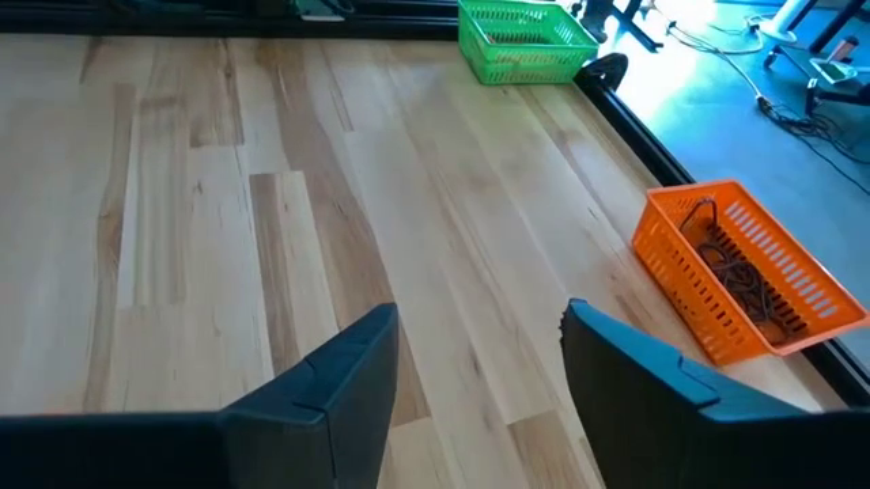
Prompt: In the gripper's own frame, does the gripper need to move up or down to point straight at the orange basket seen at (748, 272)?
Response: down

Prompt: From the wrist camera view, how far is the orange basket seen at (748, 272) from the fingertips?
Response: 381mm

